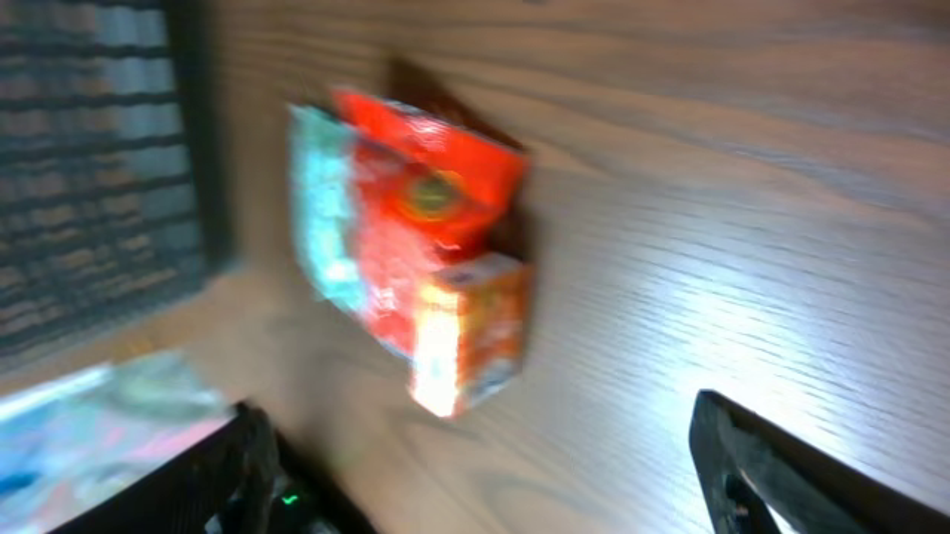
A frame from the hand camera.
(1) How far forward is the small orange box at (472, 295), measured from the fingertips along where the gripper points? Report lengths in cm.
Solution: That'd be 12.1 centimetres.
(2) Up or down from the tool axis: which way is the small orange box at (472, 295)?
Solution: You'd move down.
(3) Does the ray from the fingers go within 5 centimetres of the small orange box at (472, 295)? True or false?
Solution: True.
